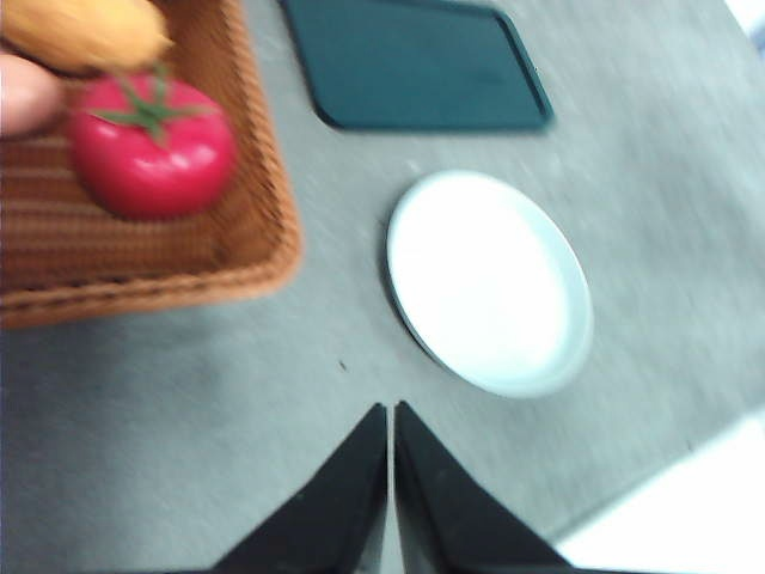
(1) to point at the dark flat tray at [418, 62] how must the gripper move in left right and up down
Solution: Right 1.0 inches, then up 3.5 inches
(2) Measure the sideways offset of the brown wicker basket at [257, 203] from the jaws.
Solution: Left 3.1 inches
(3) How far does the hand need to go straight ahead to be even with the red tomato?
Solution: Approx. 6.7 inches
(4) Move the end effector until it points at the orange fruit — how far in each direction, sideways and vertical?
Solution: Left 6.6 inches, then up 3.9 inches
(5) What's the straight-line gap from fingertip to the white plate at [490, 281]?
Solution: Approx. 12.8 inches
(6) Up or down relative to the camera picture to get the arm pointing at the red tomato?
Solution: Up
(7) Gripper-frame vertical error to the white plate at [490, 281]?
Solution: Down 3.0 inches
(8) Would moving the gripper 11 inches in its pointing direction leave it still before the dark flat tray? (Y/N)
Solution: Y
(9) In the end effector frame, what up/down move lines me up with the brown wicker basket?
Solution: Up 0.2 inches
